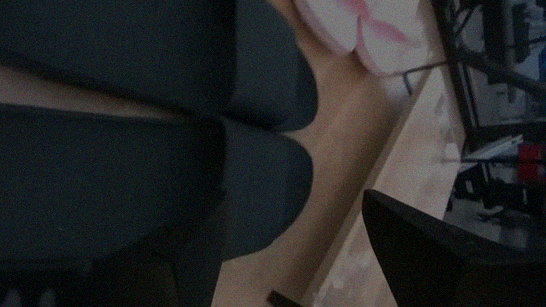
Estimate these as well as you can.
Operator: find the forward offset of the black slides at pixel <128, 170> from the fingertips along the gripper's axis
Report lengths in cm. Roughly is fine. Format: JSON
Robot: {"value_cm": 5}
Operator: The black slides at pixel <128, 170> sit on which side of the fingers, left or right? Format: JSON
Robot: {"value": "left"}
